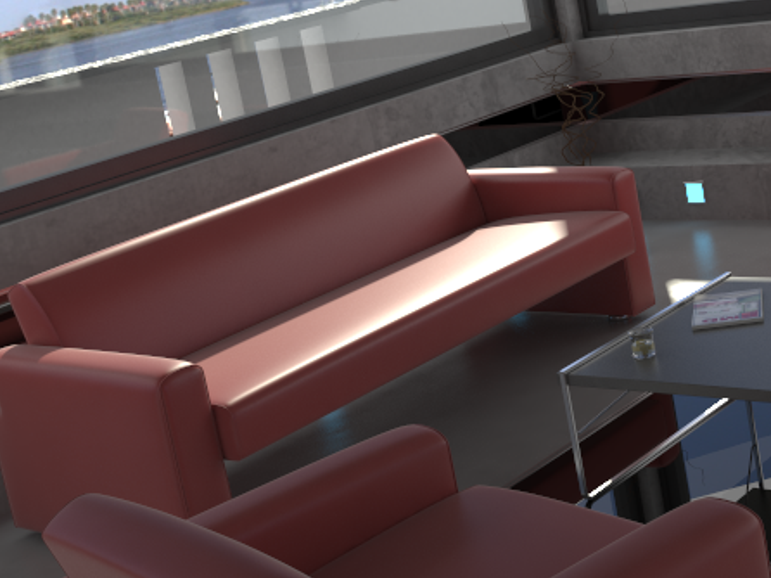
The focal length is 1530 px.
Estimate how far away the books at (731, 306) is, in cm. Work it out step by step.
Opposite edges: (692, 313), (763, 304)
Physical size ≈ 23.6 cm
Apparent size = √((763 - 692)² + (313 - 304)²) = 72 px
Depth = focal length · physical size / apparent size = 1530 · 23.6 / 72 = 501.5 cm
